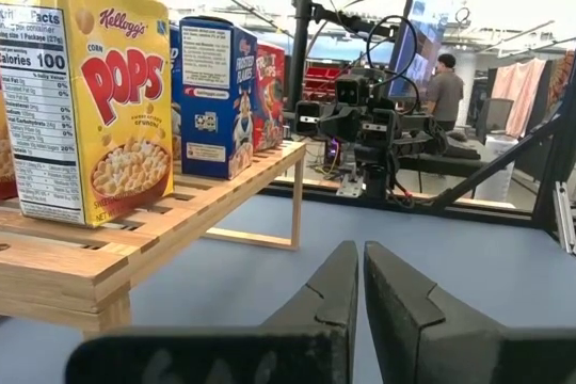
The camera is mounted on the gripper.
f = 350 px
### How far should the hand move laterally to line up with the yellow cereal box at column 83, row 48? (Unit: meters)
left by 0.120 metres

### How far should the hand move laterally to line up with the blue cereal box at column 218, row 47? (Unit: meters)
left by 0.093 metres

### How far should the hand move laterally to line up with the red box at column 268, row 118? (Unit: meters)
left by 0.080 metres

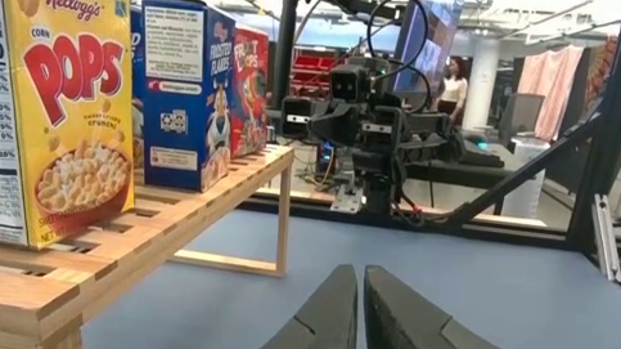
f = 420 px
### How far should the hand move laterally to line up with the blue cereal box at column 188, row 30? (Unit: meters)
left by 0.093 metres

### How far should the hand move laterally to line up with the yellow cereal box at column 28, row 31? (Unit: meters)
left by 0.121 metres

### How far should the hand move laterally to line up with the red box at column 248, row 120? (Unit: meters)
left by 0.080 metres

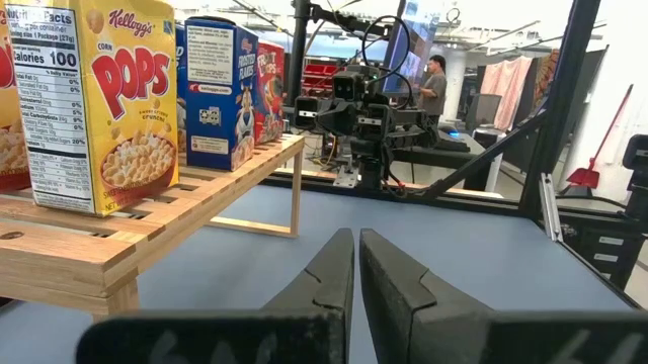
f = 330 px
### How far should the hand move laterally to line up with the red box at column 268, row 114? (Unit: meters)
left by 0.080 metres

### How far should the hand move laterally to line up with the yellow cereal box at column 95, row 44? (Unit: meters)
left by 0.121 metres

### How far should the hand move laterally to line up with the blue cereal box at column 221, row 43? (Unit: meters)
left by 0.093 metres

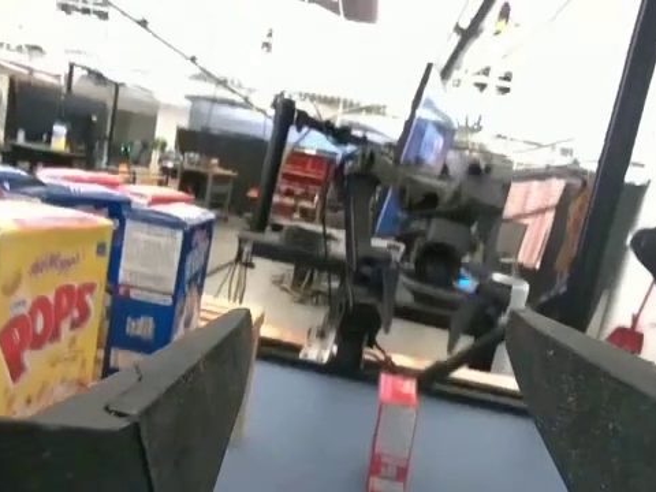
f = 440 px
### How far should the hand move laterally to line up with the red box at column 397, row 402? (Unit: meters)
right by 0.047 metres

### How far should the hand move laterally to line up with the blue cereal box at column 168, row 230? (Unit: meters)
left by 0.119 metres

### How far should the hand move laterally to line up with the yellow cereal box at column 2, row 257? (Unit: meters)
left by 0.139 metres

